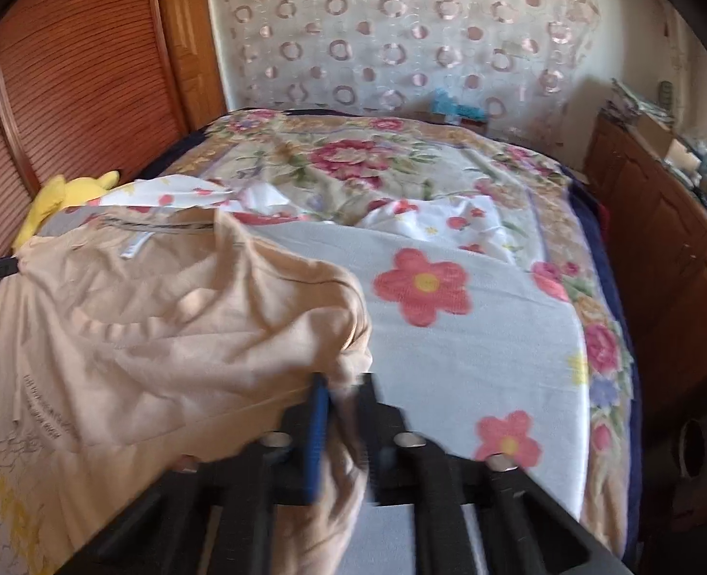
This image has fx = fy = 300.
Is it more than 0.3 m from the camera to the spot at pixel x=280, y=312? no
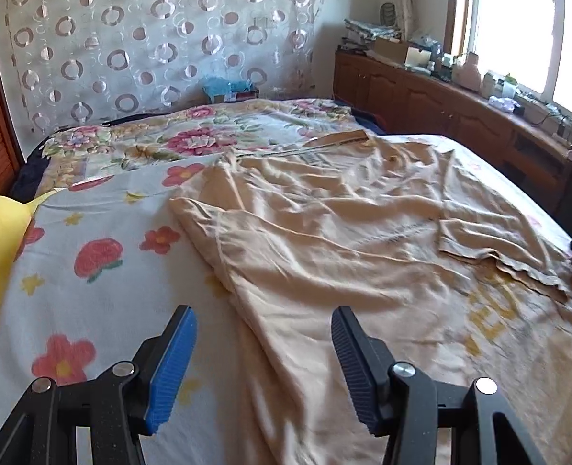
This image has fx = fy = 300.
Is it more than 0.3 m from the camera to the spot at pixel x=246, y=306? no
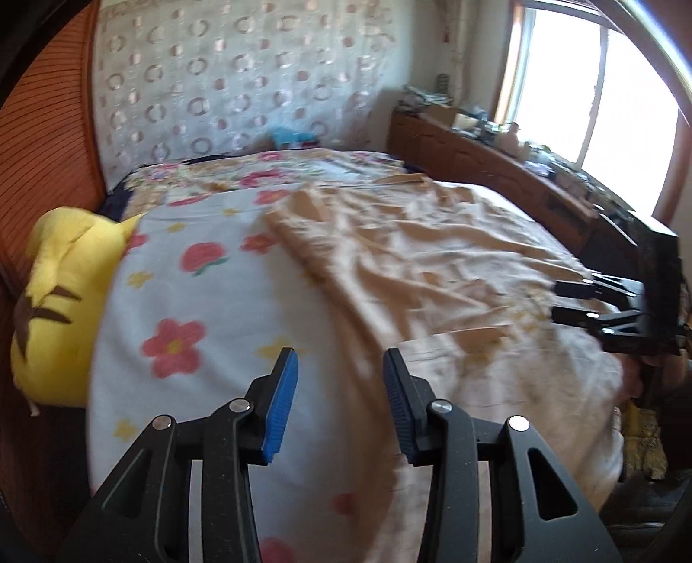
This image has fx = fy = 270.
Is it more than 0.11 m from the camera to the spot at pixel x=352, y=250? yes
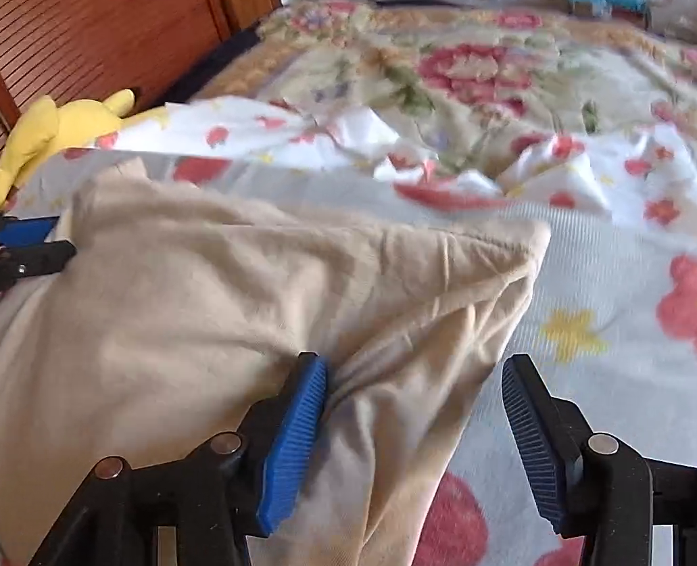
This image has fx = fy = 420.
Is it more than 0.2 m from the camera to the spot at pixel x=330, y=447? no
